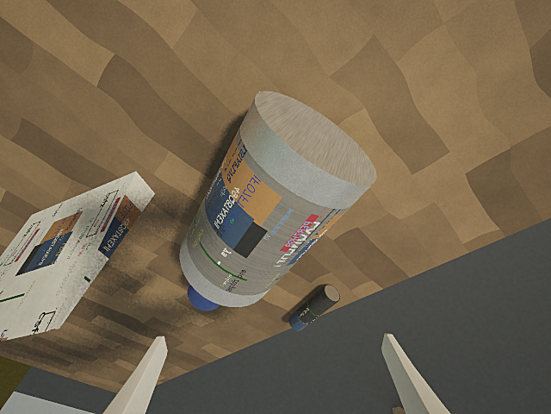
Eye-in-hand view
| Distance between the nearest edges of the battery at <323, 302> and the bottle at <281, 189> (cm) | 7.0 centimetres |
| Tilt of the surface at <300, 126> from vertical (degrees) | 0° |
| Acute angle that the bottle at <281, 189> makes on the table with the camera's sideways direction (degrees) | 60° |
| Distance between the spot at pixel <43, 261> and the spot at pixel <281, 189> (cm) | 16.1 centimetres |
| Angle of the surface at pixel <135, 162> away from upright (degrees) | 90° |
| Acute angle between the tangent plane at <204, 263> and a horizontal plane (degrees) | 34° |
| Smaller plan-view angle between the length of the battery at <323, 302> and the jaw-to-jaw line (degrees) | 61° |
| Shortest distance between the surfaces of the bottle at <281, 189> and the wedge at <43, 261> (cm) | 3.3 centimetres |
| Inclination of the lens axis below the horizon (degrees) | 52° |
